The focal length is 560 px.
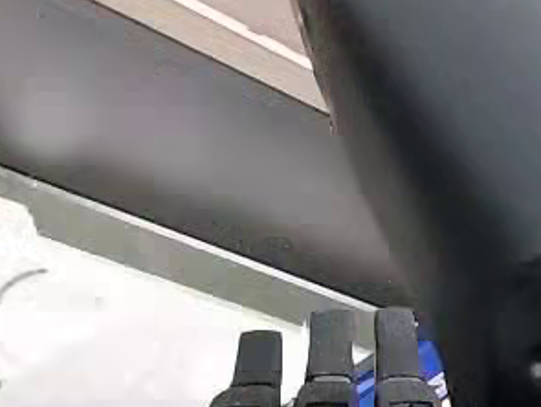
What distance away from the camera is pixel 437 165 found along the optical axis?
61 mm

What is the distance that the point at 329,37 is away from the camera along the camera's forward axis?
3.40 inches

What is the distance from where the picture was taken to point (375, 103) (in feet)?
0.24

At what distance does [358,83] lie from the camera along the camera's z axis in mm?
76

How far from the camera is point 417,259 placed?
6.3cm

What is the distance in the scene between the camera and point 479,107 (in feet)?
0.20

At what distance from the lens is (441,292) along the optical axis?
0.189 feet

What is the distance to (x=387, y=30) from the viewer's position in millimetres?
74
